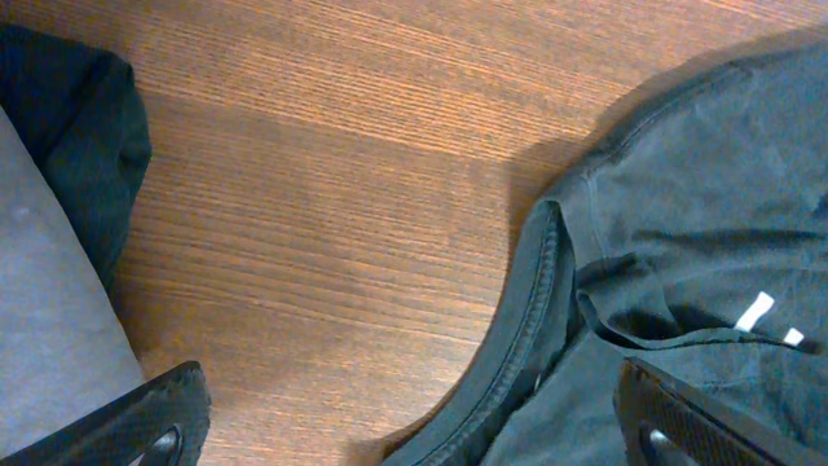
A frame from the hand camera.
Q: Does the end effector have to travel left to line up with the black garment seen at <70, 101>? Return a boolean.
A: true
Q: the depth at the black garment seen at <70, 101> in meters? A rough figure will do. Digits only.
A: 0.17
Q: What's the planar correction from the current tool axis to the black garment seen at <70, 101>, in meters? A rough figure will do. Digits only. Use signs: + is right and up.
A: -0.14, 0.05
